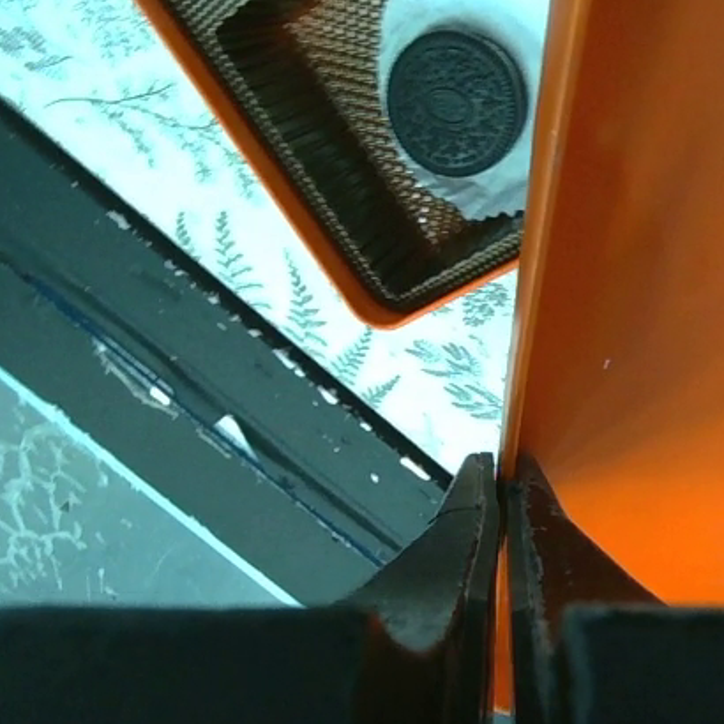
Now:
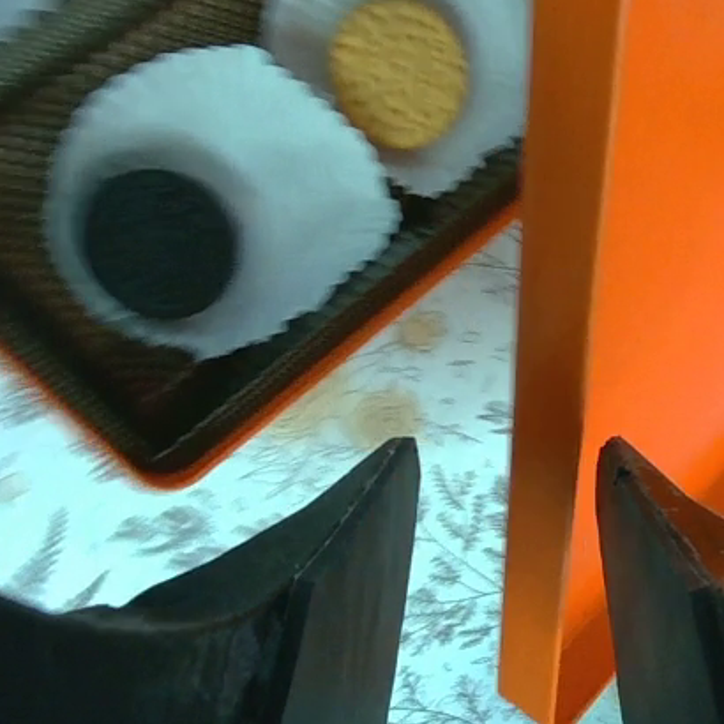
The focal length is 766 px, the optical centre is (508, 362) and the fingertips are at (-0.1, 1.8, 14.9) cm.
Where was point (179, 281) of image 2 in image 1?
[462, 142]
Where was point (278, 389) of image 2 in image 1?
[486, 265]
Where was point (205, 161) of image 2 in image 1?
[514, 31]
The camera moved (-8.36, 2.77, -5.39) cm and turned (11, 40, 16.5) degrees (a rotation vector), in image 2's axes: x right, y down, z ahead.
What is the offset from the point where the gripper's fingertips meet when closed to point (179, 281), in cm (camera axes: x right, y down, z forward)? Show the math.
In image 1: (462, 142)
Lens distortion: small
Without the rotation = (462, 142) rotated by (-11, -40, -16.5) degrees = (-264, 372)
Parallax in x = -264 - 179 = -443 px
Pixels from centre = -264 - 508 = -772 px
Depth = (focal length * move right - pixels from centre * move ahead) / parallax = (766 * (-8.36) - (-772) * (-5.39)) / (-443) = (-6403.76 - 4161.08) / (-443) = -10564.84 / (-443) = 23.8 cm
Right of the camera = (x - centre x) * depth / focal length = (179 - 508) * 23.8 / 766 = -10.2 cm
Down from the camera = (y - centre y) * depth / focal length = (281 - 362) * 23.8 / 766 = -2.5 cm
From the fingertips = (right, down, depth) - fingertips = (-10.2, -2.5, 23.8) - (-0.1, 1.8, 14.9) = (-10.1, -4.3, 8.9) cm
Between the fingers? no
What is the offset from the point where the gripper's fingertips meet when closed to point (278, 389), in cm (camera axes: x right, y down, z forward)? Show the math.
In image 1: (486, 265)
Lens distortion: small
Without the rotation = (486, 265) rotated by (-11, -40, -16.5) degrees = (-179, 522)
Parallax in x = -179 - 278 = -457 px
Pixels from centre = -179 - 508 = -687 px
Depth = (focal length * move right - pixels from centre * move ahead) / parallax = (766 * (-8.36) - (-687) * (-5.39)) / (-457) = (-6403.76 - 3702.93) / (-457) = -10106.69 / (-457) = 22.1 cm
Right of the camera = (x - centre x) * depth / focal length = (278 - 508) * 22.1 / 766 = -6.6 cm
Down from the camera = (y - centre y) * depth / focal length = (389 - 362) * 22.1 / 766 = 0.8 cm
From the fingertips = (right, down, depth) - fingertips = (-6.6, 0.8, 22.1) - (-0.1, 1.8, 14.9) = (-6.5, -1.0, 7.2) cm
Between the fingers? no
